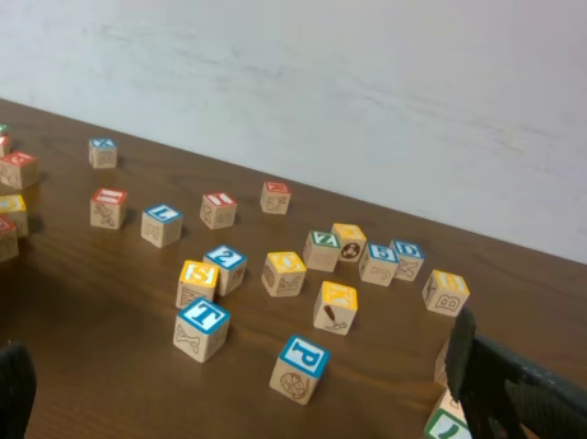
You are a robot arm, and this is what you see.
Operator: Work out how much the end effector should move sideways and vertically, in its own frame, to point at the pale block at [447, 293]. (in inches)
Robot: The gripper should go 8.0 inches right and 6.1 inches down.
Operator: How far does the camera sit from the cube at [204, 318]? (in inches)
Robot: 11.9 inches.
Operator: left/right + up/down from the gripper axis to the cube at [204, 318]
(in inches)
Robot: To center the cube at [204, 318] on the tool axis, the gripper moves 1.0 inches left and 4.5 inches down.
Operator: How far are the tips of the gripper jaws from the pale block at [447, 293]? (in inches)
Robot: My estimate: 14.6 inches.
